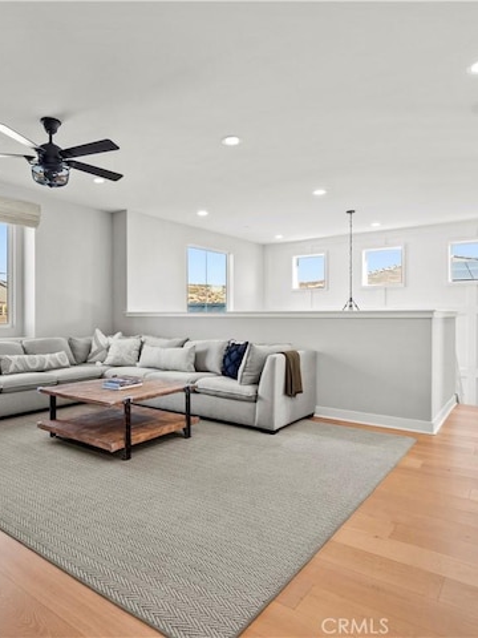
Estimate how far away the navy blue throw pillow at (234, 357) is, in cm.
469.5
